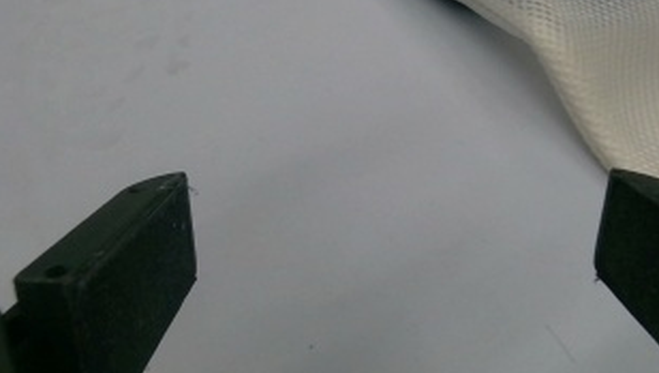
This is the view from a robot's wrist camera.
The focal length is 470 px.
Q1. Find the distance between pixel (3, 215) and pixel (463, 39). [cm] Return JSON.
A1. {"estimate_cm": 22.9}

Q2. Find the distance between pixel (90, 260) and pixel (35, 236). [cm] Return JSON.
A2. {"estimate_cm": 14.9}

Q3. Find the distance between pixel (651, 76) and pixel (174, 335). [cm] Return JSON.
A3. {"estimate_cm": 23.0}

Q4. what depth is pixel (90, 260) at
[cm] Return JSON.
A4. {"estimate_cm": 6.6}

Q5. Which is the more distant of pixel (3, 215) and pixel (463, 39)? Return JSON.
A5. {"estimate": "pixel (463, 39)"}

